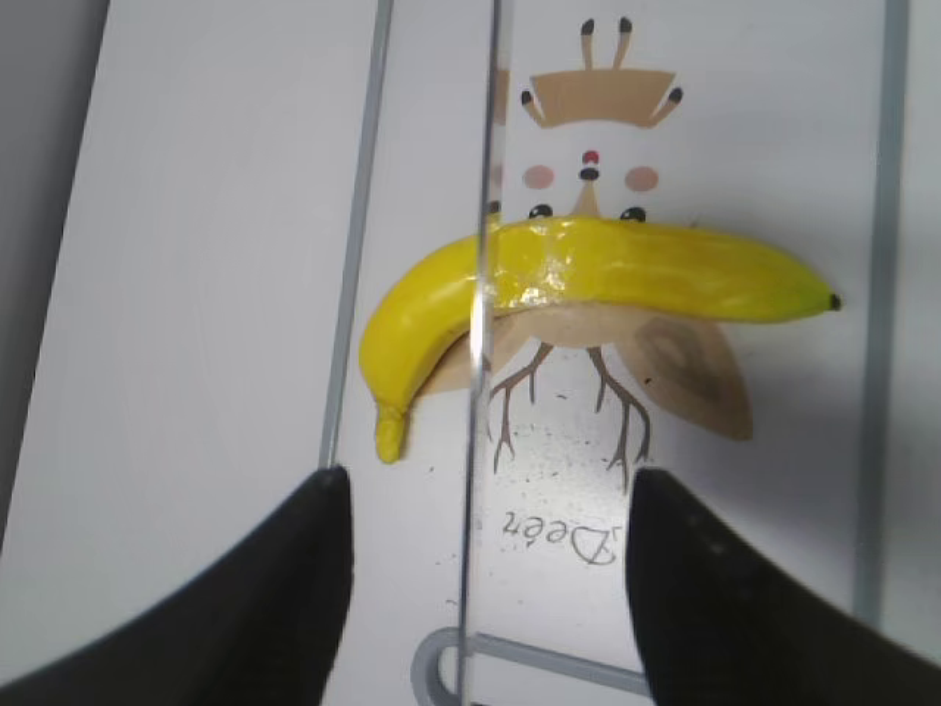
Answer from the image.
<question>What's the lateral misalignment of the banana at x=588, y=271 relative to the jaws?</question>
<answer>Estimate: 3.9 cm right.</answer>
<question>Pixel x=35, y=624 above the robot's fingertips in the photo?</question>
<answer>No.</answer>
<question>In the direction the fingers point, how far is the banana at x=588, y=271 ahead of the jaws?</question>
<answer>Approximately 15.4 cm.</answer>
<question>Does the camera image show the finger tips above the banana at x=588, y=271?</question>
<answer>No.</answer>
